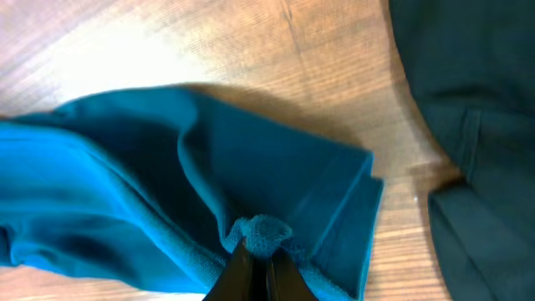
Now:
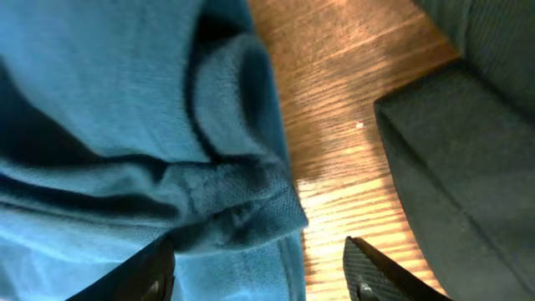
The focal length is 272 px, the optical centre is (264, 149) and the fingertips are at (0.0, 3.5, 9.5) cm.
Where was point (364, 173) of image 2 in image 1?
[413, 223]
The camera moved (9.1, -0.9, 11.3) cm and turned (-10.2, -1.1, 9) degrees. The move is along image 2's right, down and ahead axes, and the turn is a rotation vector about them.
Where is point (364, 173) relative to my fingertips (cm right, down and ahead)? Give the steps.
Same point in image 1: (413, 223)
Lens distortion: small
With the camera's turn undone = (413, 223) rotated by (10.2, 1.1, -9) degrees = (422, 150)
Disparity in x = 422 − 364 = 58 px
Pixels from centre = 422 − 264 = 158 px
Depth = (focal length × move right − pixels from centre × move ahead) / disparity = (272 × 9.1 − 158 × 11.3) / 58 = (2475.2 − 1785.4) / 58 = 689.8 / 58 = 11.9 cm
Right of the camera = (x − centre x) × depth / focal length = (364 − 264) × 11.9 / 272 = 4.4 cm
Down from the camera = (y − centre y) × depth / focal length = (173 − 149) × 11.9 / 272 = 1.1 cm
From the fingertips = (right, down, depth) − fingertips = (4.4, 1.1, 11.9) − (0.0, 3.5, 9.5) = (4.4, -2.4, 2.4) cm
Between the fingers? no
